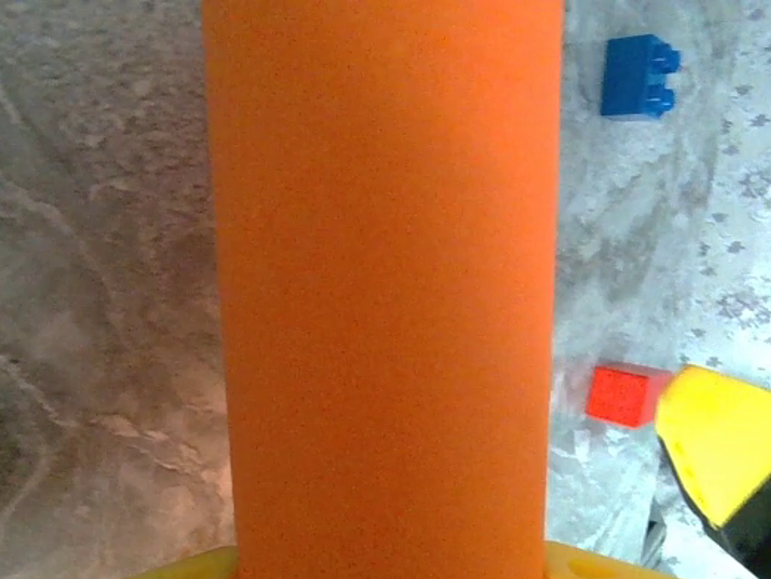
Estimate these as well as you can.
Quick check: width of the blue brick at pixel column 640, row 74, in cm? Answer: About 2.8 centimeters.
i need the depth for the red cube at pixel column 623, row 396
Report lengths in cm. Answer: Roughly 32.1 centimeters.
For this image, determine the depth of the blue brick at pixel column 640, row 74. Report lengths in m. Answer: Depth: 0.250 meters.
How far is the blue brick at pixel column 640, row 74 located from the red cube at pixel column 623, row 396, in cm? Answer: I'd say 16.3 centimeters.
